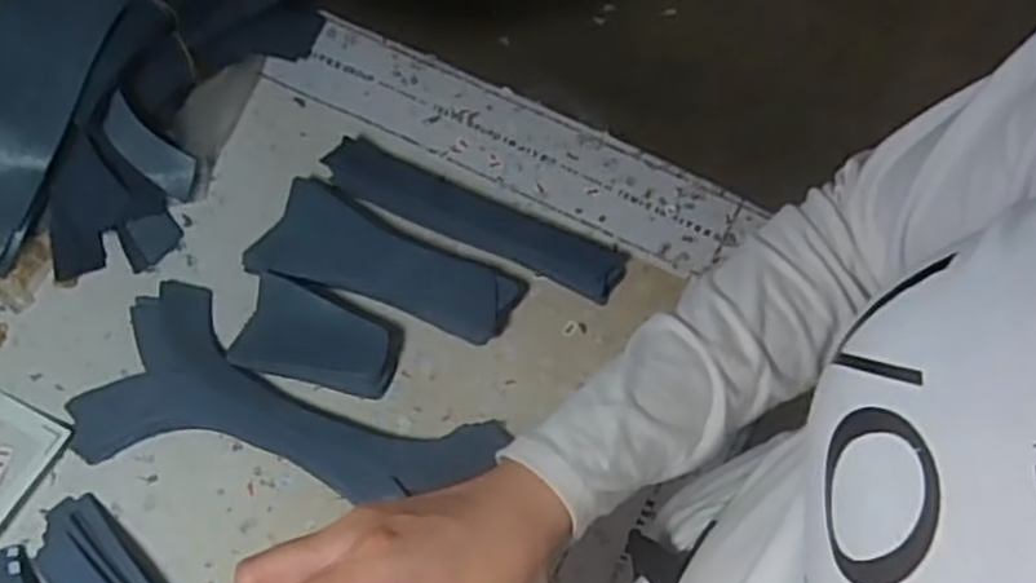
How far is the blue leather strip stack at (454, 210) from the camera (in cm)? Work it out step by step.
Edge pixels: (327, 154), (618, 283)
Actual size ≈ 20.8 cm
Size in pixels = √((618 − 327)² + (283 − 154)²) = 318 px
Focal length ≈ 850 px
Distance from the camera = focal length × actual size ÷ size in pixels = 850 × 20.8 ÷ 318 = 55.6 cm
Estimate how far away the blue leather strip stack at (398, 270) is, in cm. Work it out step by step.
Edge pixels: (276, 222), (519, 301)
Actual size ≈ 16.2 cm
Size in pixels = √((519 − 276)² + (301 − 222)²) = 256 px
Distance from the camera = focal length × actual size ÷ size in pixels = 850 × 16.2 ÷ 256 = 53.8 cm
